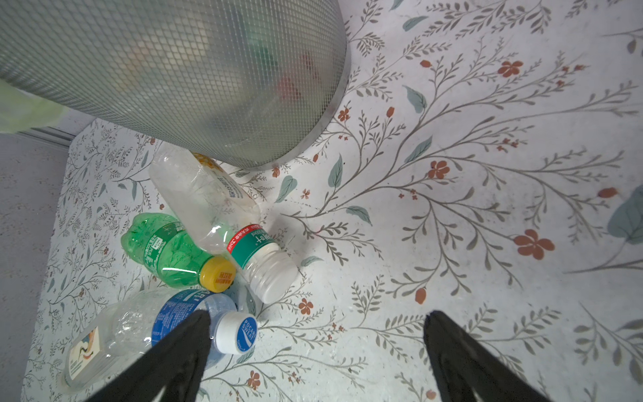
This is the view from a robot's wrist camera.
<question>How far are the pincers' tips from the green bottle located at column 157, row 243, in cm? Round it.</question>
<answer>22 centimetres</answer>
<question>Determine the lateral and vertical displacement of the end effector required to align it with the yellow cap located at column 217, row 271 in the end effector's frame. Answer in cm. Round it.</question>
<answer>left 10 centimetres; down 7 centimetres</answer>
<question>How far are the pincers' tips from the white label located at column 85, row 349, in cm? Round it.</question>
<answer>33 centimetres</answer>
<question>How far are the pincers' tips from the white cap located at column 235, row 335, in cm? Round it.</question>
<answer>13 centimetres</answer>
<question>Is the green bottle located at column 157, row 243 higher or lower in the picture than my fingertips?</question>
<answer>higher</answer>
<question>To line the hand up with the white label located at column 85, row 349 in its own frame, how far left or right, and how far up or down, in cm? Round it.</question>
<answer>left 26 centimetres; down 17 centimetres</answer>
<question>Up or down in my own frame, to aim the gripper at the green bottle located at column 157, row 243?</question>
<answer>down</answer>
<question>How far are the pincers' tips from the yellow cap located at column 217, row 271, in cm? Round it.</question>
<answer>16 centimetres</answer>
